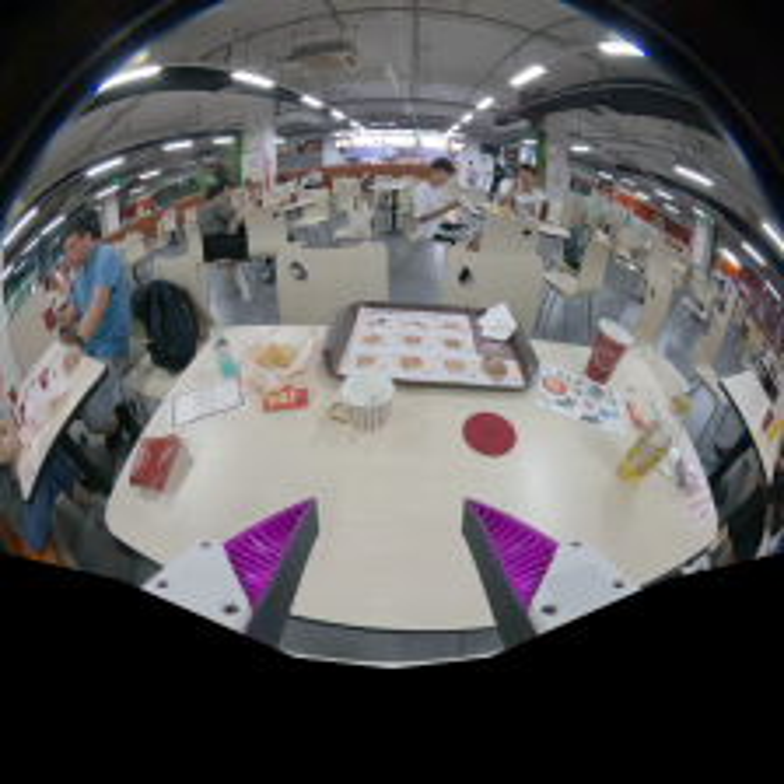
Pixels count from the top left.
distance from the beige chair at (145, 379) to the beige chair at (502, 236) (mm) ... 2053
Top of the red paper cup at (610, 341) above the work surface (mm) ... 122
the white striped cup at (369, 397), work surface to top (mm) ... 59
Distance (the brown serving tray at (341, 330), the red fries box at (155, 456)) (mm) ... 450
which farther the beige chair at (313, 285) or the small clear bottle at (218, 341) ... beige chair
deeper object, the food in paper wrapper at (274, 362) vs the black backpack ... black backpack
